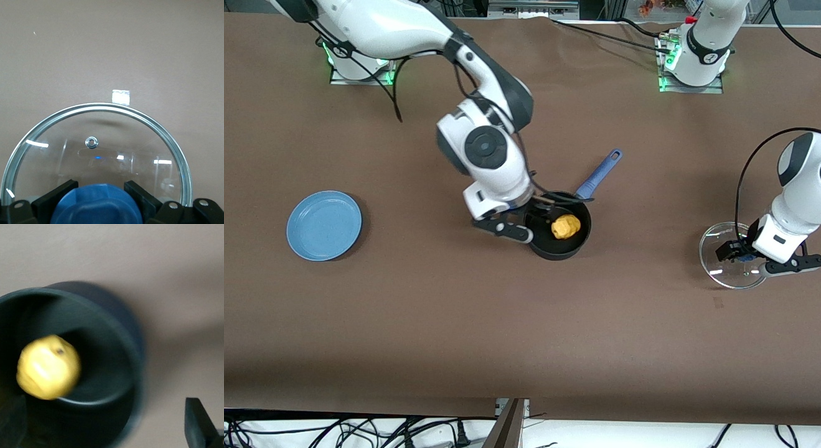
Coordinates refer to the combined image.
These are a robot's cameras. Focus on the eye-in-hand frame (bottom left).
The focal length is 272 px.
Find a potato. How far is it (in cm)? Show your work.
Pixel: (48, 367)
Endpoints: (34, 396), (63, 338)
Apparent span = √((63 - 34)² + (396 - 338)²) = 65 px
True span ≈ 6.7 cm
Depth = focal length · true span / apparent span = 272 · 6.7 / 65 = 28.0 cm
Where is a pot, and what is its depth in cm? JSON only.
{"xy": [111, 339], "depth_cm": 30.7}
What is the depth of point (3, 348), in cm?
29.9
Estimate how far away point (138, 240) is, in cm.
28.4
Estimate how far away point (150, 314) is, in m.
0.299
